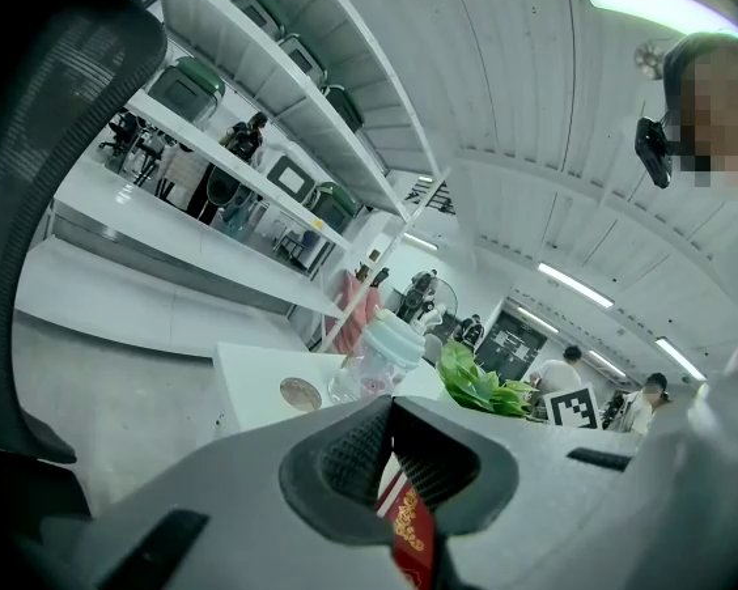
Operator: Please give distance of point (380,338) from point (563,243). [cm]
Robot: Roughly 317.9 cm.
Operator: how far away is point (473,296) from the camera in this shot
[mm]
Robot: Roughly 4147 mm.
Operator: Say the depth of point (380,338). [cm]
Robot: Roughly 23.9 cm.
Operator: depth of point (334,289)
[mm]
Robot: Roughly 1726 mm.
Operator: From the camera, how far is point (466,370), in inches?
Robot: Roughly 10.5 in.
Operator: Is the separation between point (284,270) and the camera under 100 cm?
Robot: No.
